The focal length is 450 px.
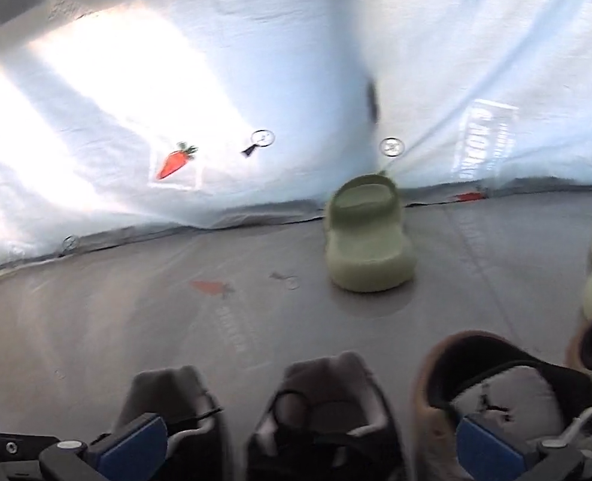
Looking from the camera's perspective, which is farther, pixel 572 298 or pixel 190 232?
pixel 190 232

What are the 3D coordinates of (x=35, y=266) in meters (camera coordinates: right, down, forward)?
(-0.490, 0.032, 0.741)

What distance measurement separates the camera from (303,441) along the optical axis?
18.1 cm

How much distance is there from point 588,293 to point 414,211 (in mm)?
310

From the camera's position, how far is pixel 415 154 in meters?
0.635

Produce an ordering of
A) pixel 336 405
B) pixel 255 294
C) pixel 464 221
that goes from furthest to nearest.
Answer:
1. pixel 464 221
2. pixel 255 294
3. pixel 336 405

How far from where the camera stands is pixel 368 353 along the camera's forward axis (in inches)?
14.59

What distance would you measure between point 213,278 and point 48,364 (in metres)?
0.229

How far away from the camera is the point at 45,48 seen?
582mm

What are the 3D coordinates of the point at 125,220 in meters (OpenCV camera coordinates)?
(-0.282, -0.039, 0.708)

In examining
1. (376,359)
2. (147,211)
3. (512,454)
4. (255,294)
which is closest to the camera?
(512,454)

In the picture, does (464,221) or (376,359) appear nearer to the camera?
(376,359)

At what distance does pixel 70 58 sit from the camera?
590 mm

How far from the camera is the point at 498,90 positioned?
1.904 ft

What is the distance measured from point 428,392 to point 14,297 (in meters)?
0.691

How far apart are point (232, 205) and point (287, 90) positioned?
198mm

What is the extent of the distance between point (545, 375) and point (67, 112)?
712 mm

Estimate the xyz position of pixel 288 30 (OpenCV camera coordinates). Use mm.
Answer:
(-11, -285, 561)

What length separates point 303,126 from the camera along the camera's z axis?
2.085 feet

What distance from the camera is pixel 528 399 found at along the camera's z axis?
19.1 cm

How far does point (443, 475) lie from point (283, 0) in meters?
0.572

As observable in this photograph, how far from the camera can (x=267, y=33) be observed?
562 millimetres
